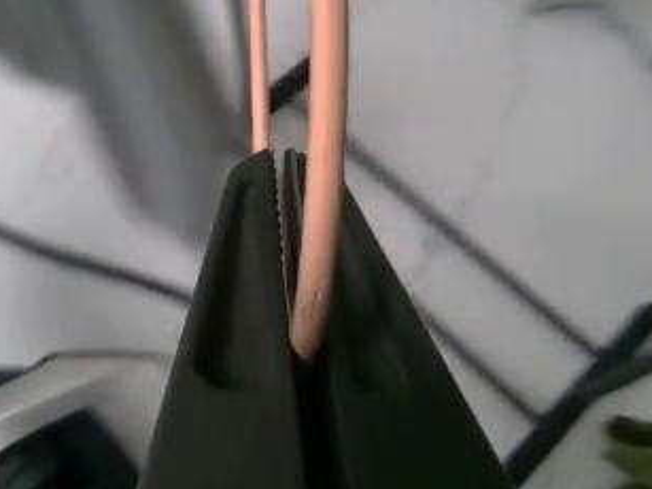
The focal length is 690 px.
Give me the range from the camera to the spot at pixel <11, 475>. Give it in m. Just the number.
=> 0.826
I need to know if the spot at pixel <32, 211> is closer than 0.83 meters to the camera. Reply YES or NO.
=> NO
